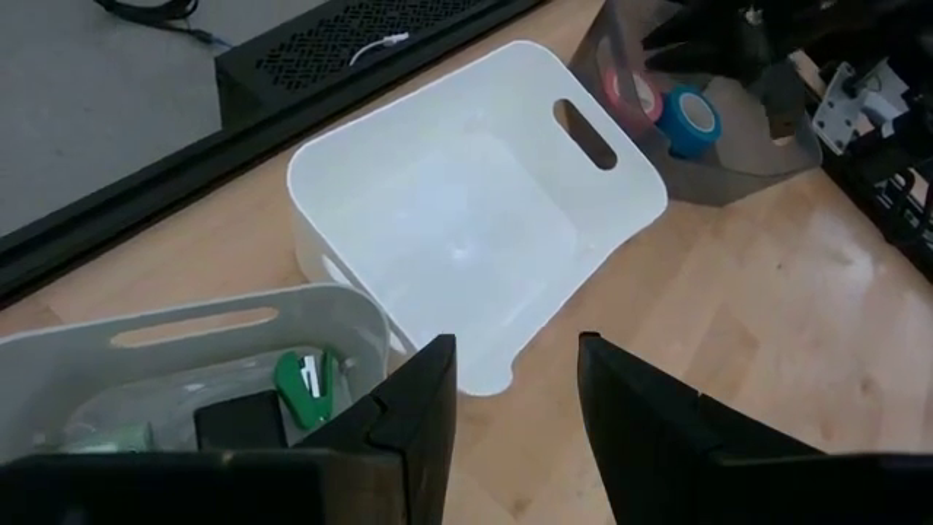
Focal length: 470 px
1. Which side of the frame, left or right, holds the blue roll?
right
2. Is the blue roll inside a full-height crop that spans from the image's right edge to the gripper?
yes
